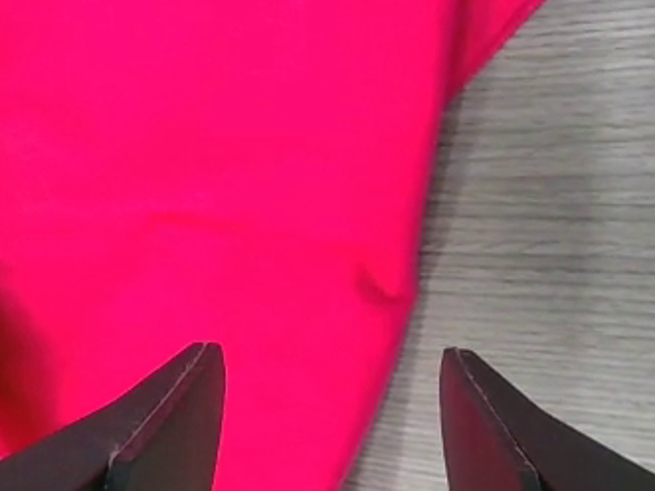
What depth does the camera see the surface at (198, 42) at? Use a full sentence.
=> From the viewpoint of this photo, the surface at (198, 42) is 22.8 centimeters away.
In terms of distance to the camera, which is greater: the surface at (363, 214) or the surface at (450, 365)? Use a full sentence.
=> In this photo, of the surface at (363, 214) and the surface at (450, 365), the more distant one is the surface at (363, 214).
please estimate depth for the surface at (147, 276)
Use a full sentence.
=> The picture puts the surface at (147, 276) at a depth of 24.8 centimeters.
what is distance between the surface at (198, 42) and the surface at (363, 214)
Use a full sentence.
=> Measured point to point, the surface at (198, 42) and the surface at (363, 214) are 7.2 centimeters apart.
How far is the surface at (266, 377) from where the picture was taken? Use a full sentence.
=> From the lens, the surface at (266, 377) is about 22.4 centimeters away.
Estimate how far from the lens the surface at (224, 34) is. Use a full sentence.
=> The range from the camera to the surface at (224, 34) is 22.4 centimeters.
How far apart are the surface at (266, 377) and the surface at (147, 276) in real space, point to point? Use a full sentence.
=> The distance separating the surface at (266, 377) and the surface at (147, 276) is roughly 5.4 centimeters.
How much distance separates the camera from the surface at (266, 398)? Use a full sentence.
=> From the viewpoint of this photo, the surface at (266, 398) is 22.3 centimeters away.
